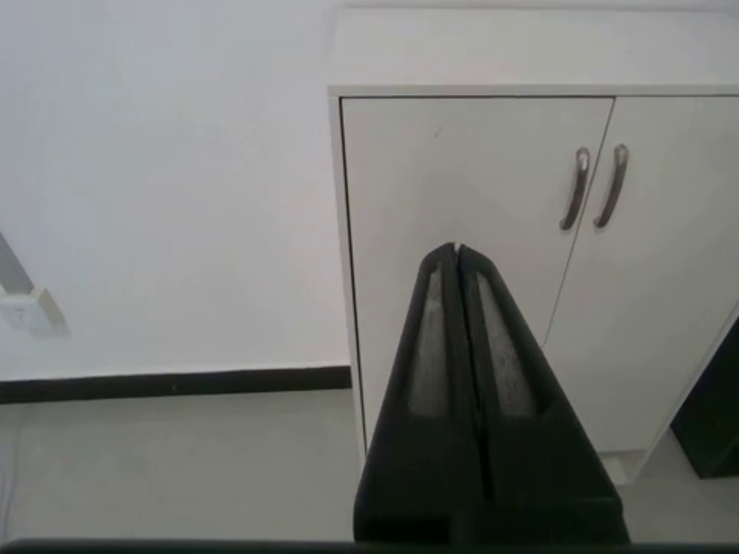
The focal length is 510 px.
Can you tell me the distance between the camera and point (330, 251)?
88.3cm

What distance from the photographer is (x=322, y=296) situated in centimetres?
95.9

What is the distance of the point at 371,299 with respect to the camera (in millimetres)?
570

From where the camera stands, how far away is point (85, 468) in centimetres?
103.7

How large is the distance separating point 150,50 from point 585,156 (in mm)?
559

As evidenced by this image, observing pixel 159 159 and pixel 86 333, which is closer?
pixel 159 159

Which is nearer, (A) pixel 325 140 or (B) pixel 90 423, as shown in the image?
(A) pixel 325 140

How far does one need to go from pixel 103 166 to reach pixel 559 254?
662 mm

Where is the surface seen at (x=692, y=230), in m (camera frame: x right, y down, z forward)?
(0.361, -0.053, 0.531)

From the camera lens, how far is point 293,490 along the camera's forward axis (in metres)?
0.978

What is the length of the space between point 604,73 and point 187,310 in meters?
0.808

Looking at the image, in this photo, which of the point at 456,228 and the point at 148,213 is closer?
the point at 456,228

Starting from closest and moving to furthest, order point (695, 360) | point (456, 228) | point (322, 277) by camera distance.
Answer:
1. point (456, 228)
2. point (695, 360)
3. point (322, 277)

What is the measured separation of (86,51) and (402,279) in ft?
1.662

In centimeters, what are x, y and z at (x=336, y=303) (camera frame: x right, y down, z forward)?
(-6.1, 5.2, 97.5)

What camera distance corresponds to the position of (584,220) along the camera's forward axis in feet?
1.700

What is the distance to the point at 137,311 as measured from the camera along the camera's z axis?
0.977m

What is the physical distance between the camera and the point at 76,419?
3.649ft

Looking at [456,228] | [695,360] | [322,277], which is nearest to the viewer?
[456,228]

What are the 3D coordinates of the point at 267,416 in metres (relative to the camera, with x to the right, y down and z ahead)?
(-0.214, 0.297, 1.092)

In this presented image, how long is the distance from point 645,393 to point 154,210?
2.693 feet

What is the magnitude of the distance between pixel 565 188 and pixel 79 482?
104.1 centimetres

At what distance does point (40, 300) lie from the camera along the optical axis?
93.7 centimetres
